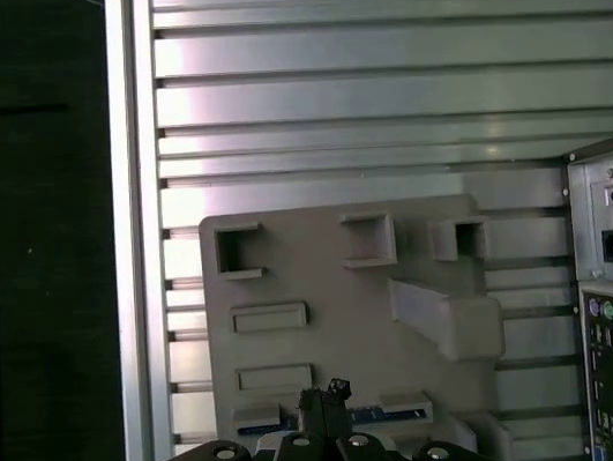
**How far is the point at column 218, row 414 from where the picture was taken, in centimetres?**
Around 34.5 centimetres.

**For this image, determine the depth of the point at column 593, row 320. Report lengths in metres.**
Around 0.346 metres.

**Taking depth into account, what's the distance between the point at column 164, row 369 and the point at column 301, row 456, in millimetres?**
Around 278 millimetres.

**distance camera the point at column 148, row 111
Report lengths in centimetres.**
Around 35.6 centimetres.

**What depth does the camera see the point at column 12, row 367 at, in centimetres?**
Around 114.0 centimetres.

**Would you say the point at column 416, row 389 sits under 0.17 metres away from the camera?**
No.

